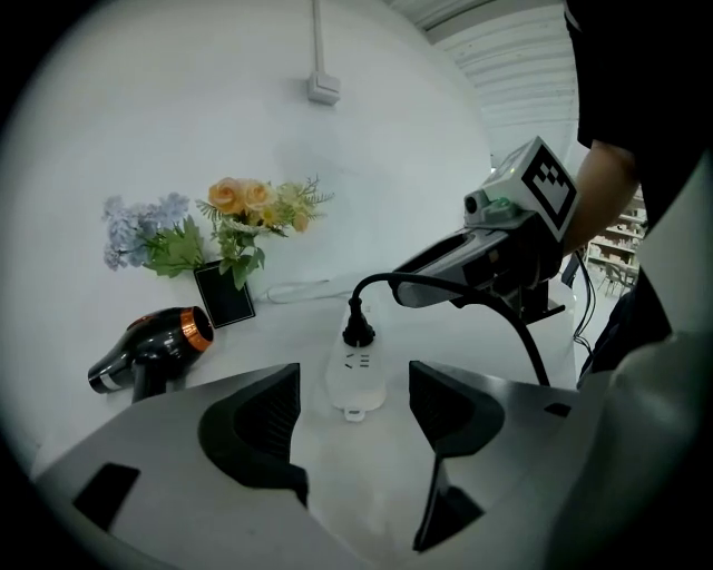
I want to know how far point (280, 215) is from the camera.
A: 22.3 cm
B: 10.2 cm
A
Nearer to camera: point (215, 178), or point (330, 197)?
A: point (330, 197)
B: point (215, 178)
B
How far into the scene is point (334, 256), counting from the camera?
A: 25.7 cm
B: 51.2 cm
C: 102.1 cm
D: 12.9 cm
B
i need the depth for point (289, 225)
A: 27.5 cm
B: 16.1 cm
A
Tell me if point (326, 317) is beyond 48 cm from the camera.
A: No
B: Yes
A
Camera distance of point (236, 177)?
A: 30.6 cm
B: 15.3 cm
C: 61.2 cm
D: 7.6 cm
A
